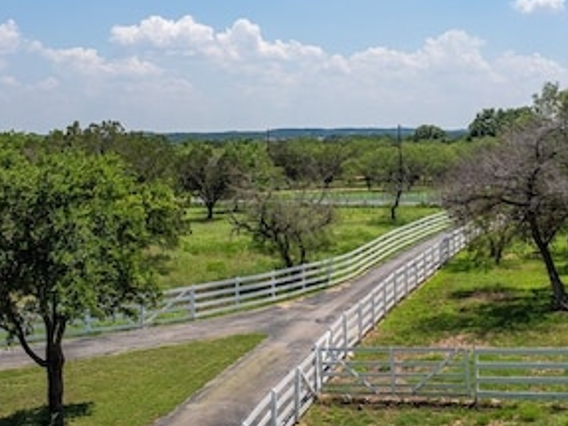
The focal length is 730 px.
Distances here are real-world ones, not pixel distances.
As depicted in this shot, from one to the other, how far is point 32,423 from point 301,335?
9.12m

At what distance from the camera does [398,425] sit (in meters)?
16.6

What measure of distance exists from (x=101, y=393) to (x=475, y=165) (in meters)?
14.9

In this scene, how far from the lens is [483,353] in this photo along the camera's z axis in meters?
18.2

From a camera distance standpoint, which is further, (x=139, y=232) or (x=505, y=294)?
(x=505, y=294)

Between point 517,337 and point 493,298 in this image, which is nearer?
point 517,337

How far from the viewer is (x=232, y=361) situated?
2213cm

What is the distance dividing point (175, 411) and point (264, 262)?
21189 millimetres

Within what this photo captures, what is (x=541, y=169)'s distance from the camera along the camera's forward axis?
24.6m

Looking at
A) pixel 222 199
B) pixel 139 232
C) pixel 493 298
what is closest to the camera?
pixel 139 232

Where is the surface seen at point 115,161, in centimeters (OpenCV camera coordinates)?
(-415, -131, 1835)

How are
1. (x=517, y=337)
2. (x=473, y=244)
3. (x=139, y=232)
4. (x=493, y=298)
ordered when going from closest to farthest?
(x=139, y=232) → (x=517, y=337) → (x=493, y=298) → (x=473, y=244)

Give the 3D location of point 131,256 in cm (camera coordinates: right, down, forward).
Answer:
(-344, 94, 1711)

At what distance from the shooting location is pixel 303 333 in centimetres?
2487

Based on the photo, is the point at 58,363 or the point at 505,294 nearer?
the point at 58,363

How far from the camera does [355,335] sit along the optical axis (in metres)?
24.1

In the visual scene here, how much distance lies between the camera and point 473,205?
25.7 meters

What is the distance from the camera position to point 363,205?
237 feet

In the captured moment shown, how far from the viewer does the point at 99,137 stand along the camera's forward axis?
49.8 metres

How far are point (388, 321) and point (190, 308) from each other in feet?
23.6

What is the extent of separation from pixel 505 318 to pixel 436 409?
8.98 meters

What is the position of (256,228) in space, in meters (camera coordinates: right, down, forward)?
(-1.31, 0.70, 36.29)

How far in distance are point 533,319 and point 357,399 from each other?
30.2 feet
